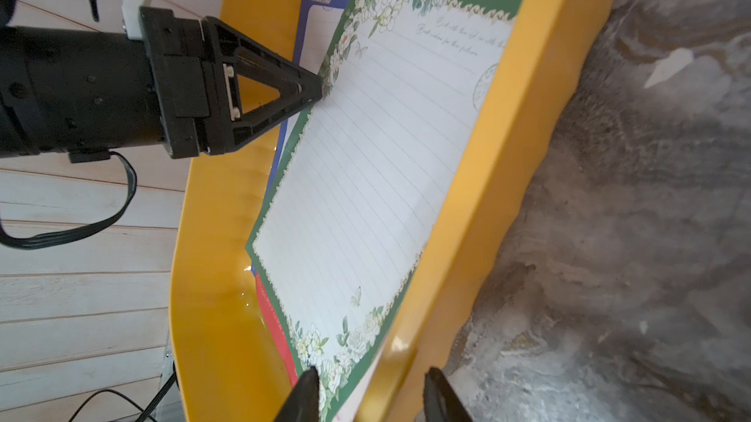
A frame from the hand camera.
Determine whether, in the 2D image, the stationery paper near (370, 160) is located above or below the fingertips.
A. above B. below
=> A.
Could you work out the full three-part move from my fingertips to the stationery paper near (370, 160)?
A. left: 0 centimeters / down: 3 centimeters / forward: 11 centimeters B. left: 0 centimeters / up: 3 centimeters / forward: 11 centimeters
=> B.
